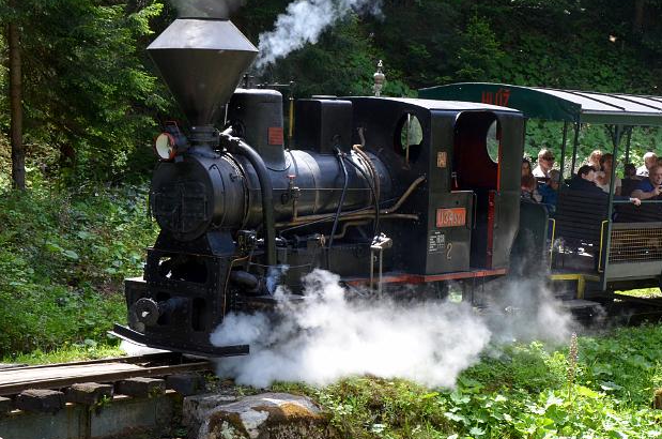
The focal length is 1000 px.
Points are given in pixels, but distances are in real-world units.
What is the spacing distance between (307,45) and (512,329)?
6.68 m

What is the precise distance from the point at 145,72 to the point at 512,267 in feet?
19.8

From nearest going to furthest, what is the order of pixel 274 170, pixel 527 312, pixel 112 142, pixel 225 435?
pixel 225 435 < pixel 274 170 < pixel 527 312 < pixel 112 142

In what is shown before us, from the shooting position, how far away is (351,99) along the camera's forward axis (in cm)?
1014

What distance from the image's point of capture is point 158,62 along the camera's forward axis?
800 cm

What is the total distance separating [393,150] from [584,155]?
1393cm

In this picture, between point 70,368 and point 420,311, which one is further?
point 420,311

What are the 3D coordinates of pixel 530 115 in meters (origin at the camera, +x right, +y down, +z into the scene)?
(2.25, -1.18, 11.33)

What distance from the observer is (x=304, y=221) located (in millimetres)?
9019

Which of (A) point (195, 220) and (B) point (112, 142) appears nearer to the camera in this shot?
(A) point (195, 220)

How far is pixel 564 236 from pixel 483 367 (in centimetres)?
354

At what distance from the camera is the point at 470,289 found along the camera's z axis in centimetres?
1046

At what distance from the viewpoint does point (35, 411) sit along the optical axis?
6722mm

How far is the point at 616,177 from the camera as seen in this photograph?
1259 cm

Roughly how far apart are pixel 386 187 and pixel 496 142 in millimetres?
1305

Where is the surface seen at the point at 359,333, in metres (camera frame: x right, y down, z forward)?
(0.25, 1.00, 8.87)

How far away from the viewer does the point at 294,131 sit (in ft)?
32.1

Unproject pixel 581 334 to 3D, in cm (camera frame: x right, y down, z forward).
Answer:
(286, 131, 1164)

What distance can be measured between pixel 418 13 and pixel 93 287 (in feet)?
48.8

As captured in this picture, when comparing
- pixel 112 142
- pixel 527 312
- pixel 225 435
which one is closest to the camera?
pixel 225 435

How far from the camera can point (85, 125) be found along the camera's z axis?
43.3 ft

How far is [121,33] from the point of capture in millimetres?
12626

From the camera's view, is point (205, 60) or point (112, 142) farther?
point (112, 142)
